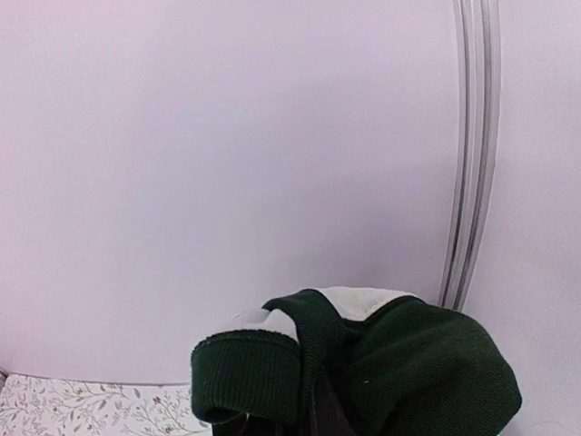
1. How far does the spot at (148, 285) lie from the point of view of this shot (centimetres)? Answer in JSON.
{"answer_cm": 36.9}
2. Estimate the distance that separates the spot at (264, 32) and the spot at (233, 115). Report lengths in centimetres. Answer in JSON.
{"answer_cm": 7.7}
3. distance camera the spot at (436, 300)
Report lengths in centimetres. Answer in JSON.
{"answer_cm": 42.2}
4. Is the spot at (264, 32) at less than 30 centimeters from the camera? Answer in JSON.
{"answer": true}
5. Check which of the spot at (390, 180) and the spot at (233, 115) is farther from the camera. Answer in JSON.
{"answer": "spot at (390, 180)"}
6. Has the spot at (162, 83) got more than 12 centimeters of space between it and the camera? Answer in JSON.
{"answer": true}
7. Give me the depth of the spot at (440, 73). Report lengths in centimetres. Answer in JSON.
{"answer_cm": 23.8}
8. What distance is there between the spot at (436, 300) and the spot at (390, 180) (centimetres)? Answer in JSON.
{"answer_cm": 23.5}
